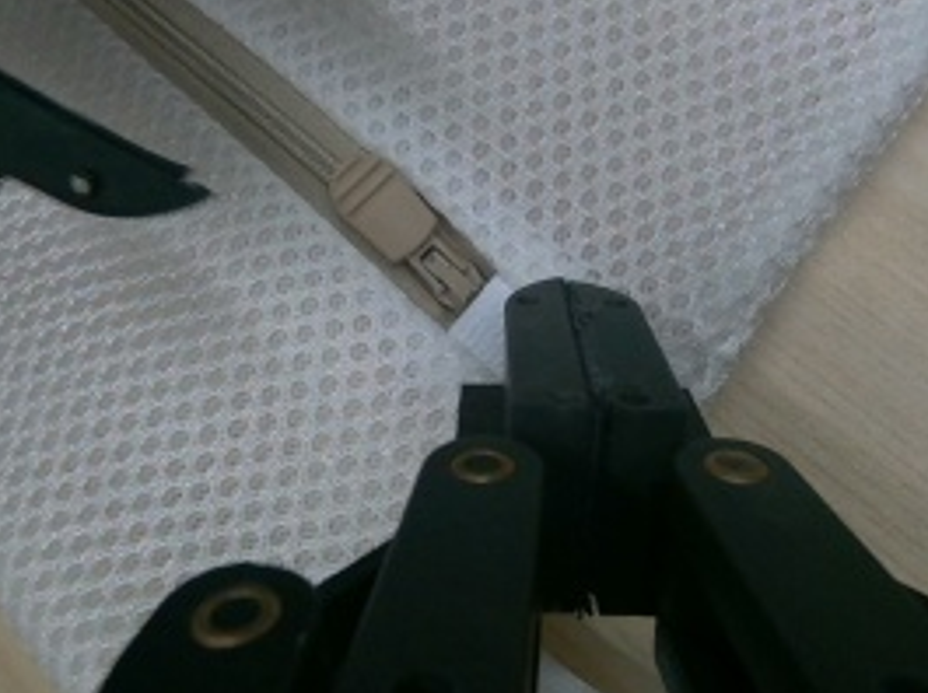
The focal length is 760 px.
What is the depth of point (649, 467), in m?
0.067
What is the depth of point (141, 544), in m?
0.106
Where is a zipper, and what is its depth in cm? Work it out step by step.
Pixel: (358, 190)
Edges: (200, 102), (246, 50)
Size in pixels = √((246 - 200)² + (102 - 50)²) = 69 px
True size ≈ 1.2 cm
Distance from the camera = focal length × true size / size in pixels = 760 × 1.2 / 69 = 13.2 cm
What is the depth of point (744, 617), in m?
0.051
